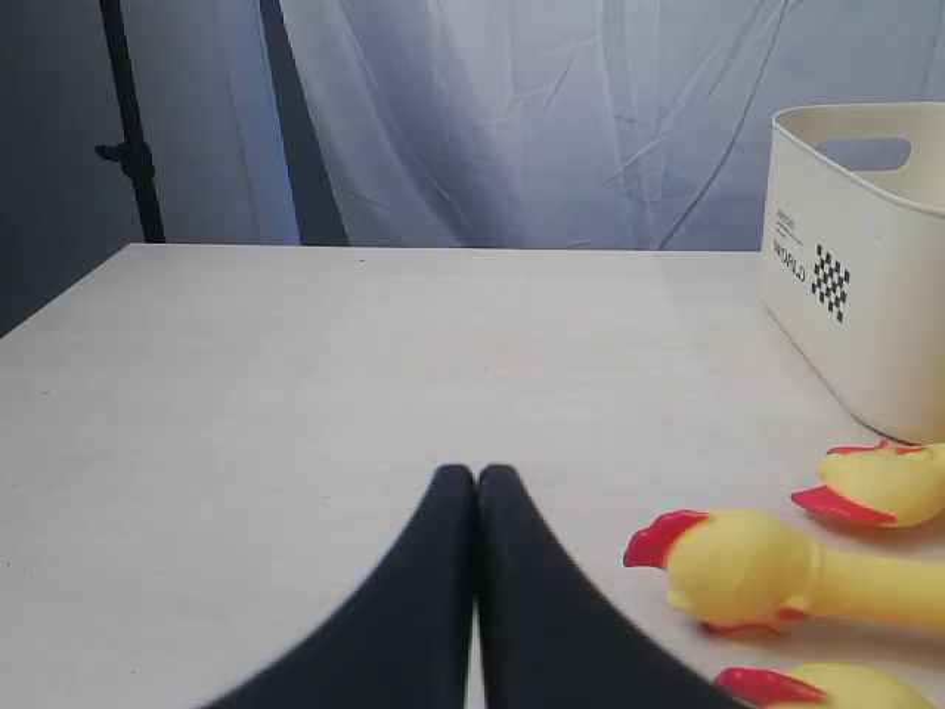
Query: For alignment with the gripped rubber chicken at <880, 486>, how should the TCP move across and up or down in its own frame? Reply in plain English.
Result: The gripper should go 193 mm to the right and 124 mm down.
